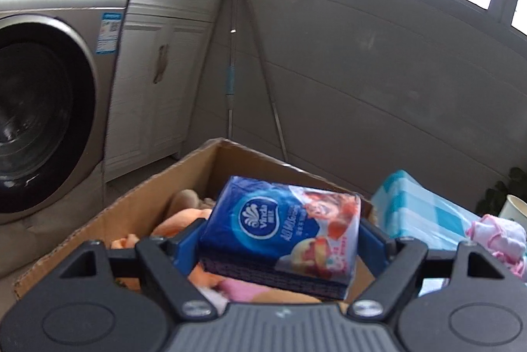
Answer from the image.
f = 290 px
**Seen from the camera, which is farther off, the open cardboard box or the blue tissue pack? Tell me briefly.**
That would be the open cardboard box.

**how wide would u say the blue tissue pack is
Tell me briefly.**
I'd say 0.067 m.

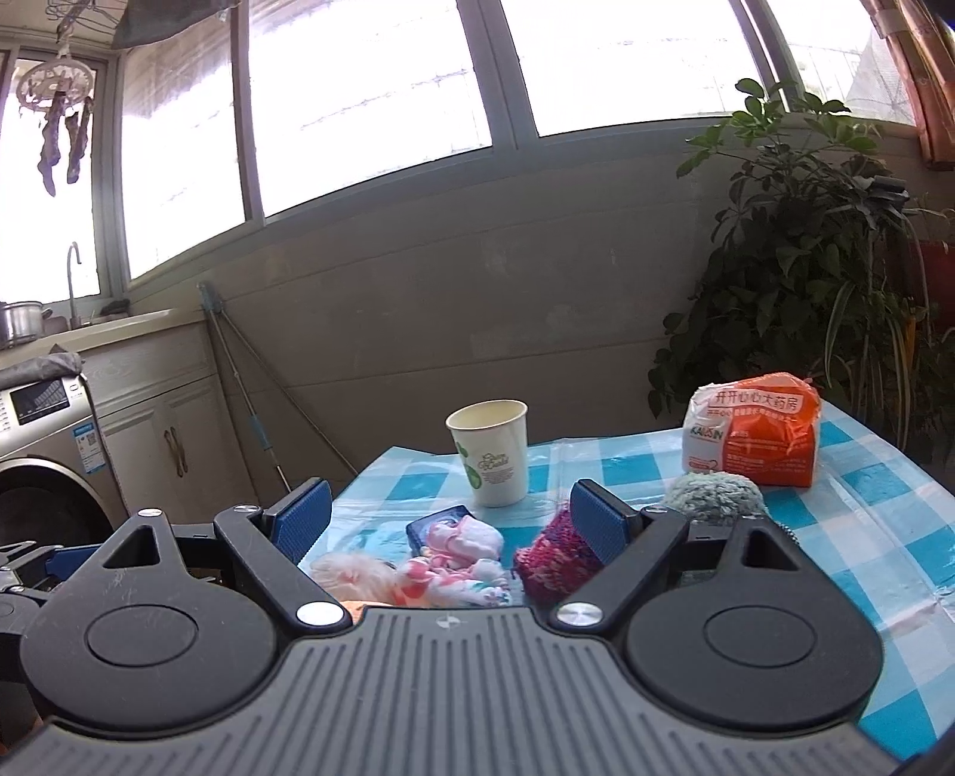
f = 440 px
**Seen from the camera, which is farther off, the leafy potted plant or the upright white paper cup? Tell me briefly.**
That would be the leafy potted plant.

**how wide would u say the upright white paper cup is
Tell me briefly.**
I'd say 0.059 m.

